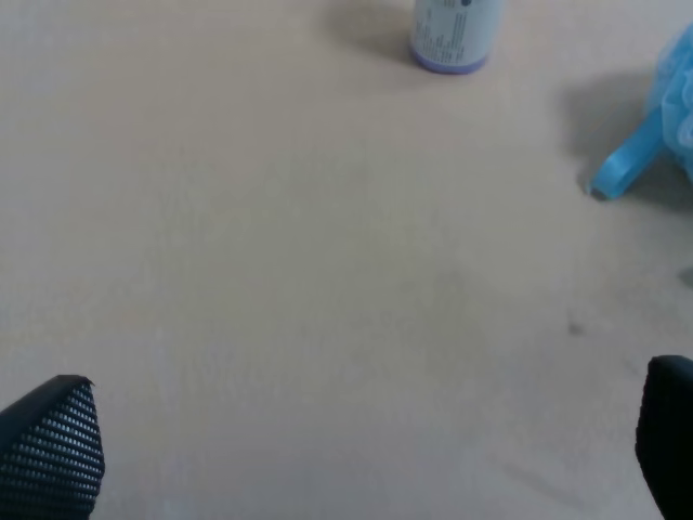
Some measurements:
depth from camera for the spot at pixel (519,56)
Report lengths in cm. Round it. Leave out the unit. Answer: 53
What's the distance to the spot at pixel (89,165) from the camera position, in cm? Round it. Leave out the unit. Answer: 47
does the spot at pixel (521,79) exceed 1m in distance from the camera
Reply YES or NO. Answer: NO
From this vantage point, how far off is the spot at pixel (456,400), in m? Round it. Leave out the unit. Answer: 0.38
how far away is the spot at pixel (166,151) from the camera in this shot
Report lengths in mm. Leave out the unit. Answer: 474
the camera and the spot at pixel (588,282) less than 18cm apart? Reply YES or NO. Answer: NO
